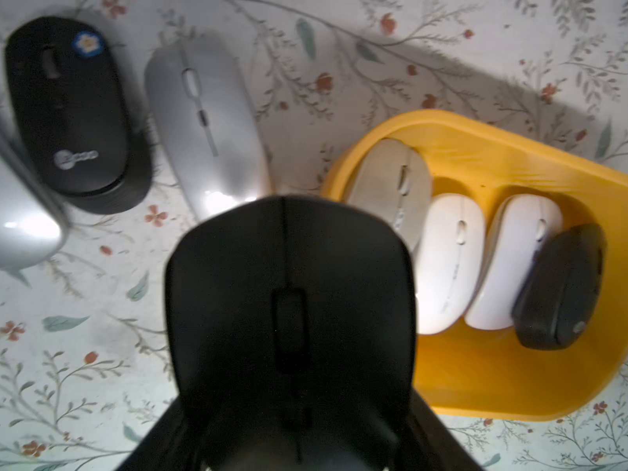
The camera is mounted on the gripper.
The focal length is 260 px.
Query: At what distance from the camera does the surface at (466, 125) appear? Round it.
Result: Estimated at 0.13 metres.
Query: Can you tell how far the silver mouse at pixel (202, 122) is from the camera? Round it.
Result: It's about 0.14 metres away.
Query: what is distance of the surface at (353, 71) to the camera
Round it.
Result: 0.18 metres, roughly.
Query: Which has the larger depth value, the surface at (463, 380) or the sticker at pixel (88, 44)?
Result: The surface at (463, 380), I'd say.
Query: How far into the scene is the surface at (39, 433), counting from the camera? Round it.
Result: That's 0.19 metres.
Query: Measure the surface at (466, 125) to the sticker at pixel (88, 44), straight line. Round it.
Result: I get 0.20 metres.
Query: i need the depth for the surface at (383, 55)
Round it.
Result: It's about 0.18 metres away.
